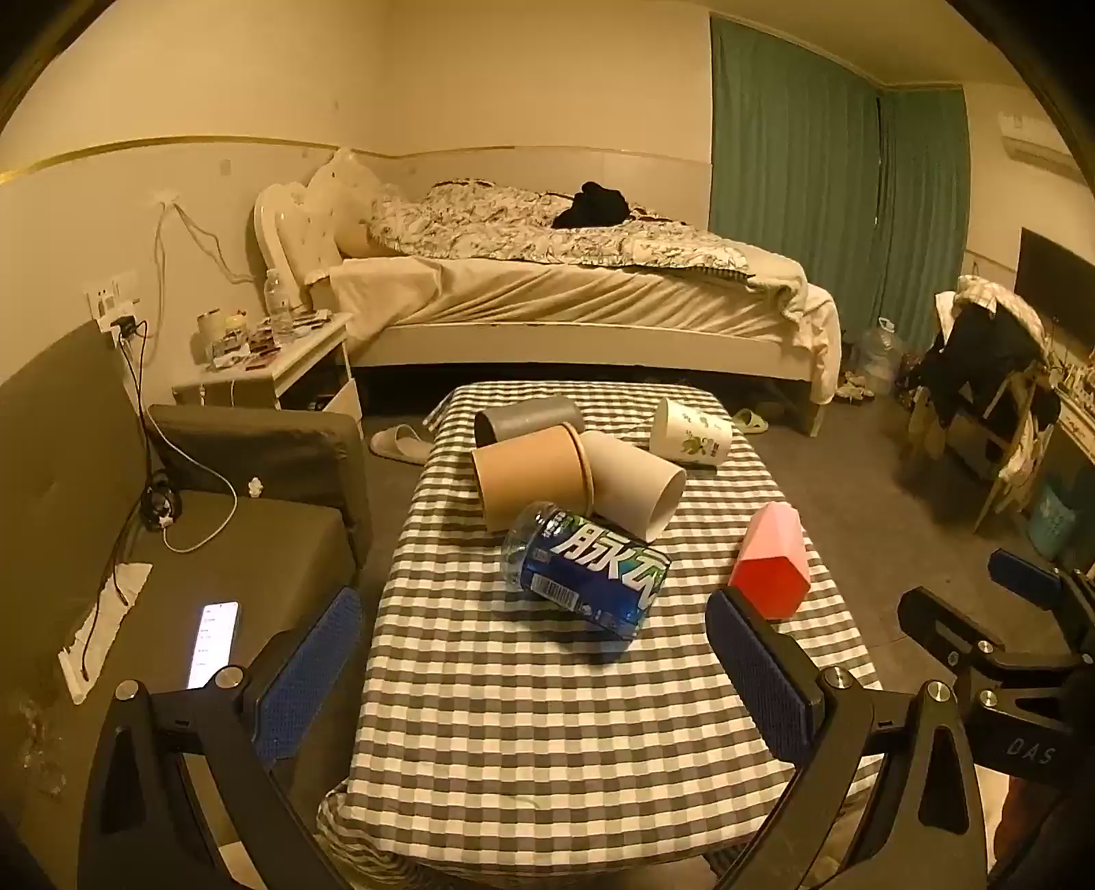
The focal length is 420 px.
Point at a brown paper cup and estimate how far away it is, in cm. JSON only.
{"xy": [545, 465], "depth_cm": 32.8}
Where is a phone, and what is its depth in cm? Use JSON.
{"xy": [218, 616], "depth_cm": 46.2}
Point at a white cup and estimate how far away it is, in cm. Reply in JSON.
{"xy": [686, 434], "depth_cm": 41.2}
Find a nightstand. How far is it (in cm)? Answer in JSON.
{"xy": [313, 357], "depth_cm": 100.6}
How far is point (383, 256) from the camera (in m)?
1.369
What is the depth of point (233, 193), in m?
0.854
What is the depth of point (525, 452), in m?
0.334
